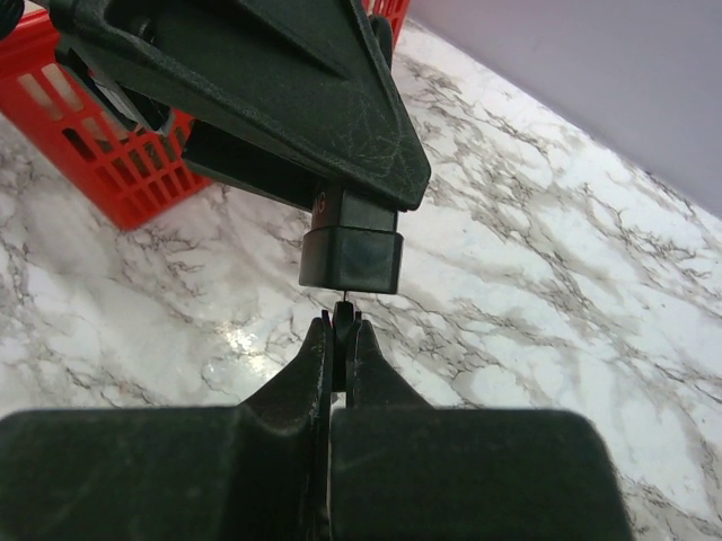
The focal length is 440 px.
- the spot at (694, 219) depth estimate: 53.9 centimetres
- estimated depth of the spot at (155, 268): 44.8 centimetres
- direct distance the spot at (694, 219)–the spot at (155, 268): 62.9 centimetres
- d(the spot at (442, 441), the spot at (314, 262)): 9.5 centimetres
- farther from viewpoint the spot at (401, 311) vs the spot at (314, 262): the spot at (401, 311)
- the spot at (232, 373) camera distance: 40.5 centimetres
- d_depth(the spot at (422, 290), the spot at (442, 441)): 42.8 centimetres
